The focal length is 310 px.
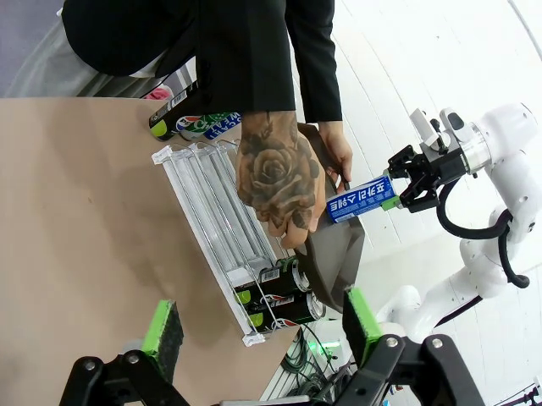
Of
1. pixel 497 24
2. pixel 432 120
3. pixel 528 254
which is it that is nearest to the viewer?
pixel 432 120

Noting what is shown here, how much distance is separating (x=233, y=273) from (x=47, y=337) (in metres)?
0.337

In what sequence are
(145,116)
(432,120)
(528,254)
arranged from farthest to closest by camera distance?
(528,254), (145,116), (432,120)

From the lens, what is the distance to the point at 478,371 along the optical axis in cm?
186.1

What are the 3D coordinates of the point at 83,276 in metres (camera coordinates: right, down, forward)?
(-0.224, 0.084, 0.315)

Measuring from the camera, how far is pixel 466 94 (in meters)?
1.625

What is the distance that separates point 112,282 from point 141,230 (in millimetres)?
97

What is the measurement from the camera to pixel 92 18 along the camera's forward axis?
1.394 ft

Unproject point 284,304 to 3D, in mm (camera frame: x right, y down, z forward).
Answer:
(23, 162, 491)

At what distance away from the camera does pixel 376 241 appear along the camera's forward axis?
2.057 meters

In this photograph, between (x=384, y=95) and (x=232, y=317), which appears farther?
(x=384, y=95)

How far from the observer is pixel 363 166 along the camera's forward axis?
1.996 meters

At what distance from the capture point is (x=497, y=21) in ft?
4.512

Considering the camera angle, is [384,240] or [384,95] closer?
[384,95]

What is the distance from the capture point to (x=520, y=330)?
1.686m

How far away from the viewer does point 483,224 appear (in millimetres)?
1736

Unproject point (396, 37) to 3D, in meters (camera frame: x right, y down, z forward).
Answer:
(0.838, -1.118, 1.698)

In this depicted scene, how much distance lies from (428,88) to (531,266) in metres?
1.479

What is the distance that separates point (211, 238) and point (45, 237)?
0.300m

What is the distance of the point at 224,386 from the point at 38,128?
0.472 m

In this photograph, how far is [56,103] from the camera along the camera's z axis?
1.143 feet

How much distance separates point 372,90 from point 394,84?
158 millimetres

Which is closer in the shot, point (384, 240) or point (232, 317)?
point (232, 317)
